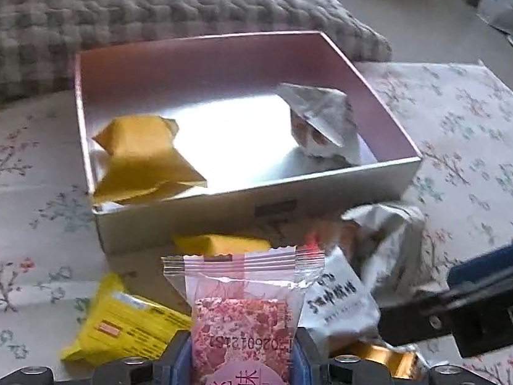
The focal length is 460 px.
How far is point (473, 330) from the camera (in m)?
0.143
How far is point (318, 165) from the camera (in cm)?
39.2
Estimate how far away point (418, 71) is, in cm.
52.8
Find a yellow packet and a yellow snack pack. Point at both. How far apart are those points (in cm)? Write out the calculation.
Yellow packet: at (225, 241), depth ≈ 29.0 cm
Yellow snack pack: at (145, 166), depth ≈ 29.2 cm
Difference across the image ≈ 7.0 cm
Depth difference = 29.2 - 29.0 = 0.2 cm
Straight-line distance = sqrt(difference across the image^2 + depth difference^2) = sqrt(7.0^2 + 0.2^2) = 7.0 cm
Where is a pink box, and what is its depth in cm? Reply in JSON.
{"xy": [214, 85], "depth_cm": 43.8}
